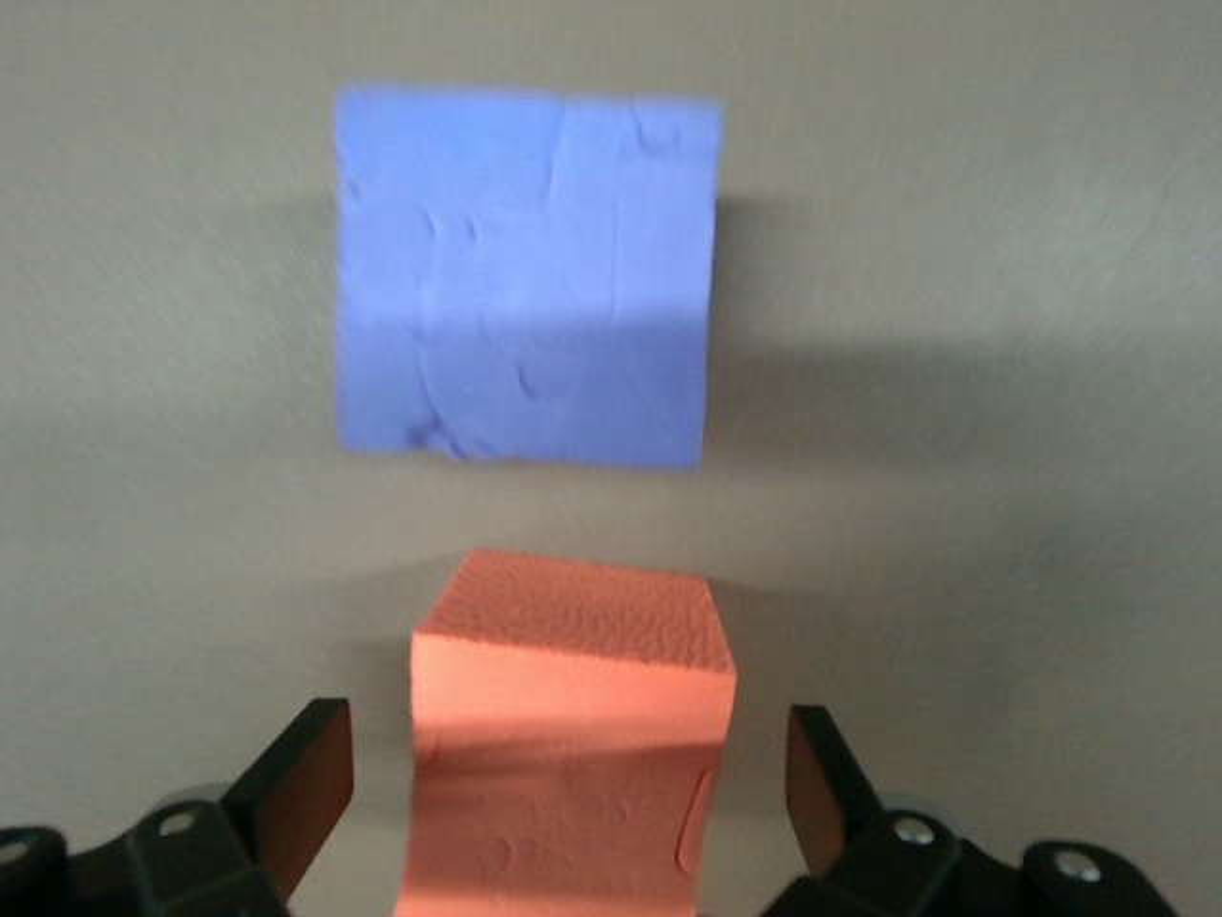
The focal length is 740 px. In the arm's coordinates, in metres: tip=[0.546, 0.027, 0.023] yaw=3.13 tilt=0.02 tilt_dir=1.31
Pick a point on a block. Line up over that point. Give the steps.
Block: at (575, 682)
Where the gripper would land: (570, 746)
Error right in the picture ~ 0.004 m
Error up in the picture ~ 0.027 m
Picture right, in the arm's axes = (cos(yaw), sin(yaw)) = (cos(3.13), sin(3.13)) = (-1.000, 0.012)
Picture up, in the arm's axes = (-sin(yaw), cos(yaw)) = (-0.012, -1.000)
Move = error right * picture right + error up * picture up = 0.004 * (-1.000, 0.012) + 0.027 * (-0.012, -1.000) = (-0.004, -0.027) m
Goal = tip + move = (0.546, 0.027) + (-0.004, -0.027) = (0.542, 0.000) m
Distance to move = sqrt((-0.004)**2 + (-0.027)**2) = 0.027 m
Lined up before the move (within 0.02 m)? 0.027 >= 0.02, so no
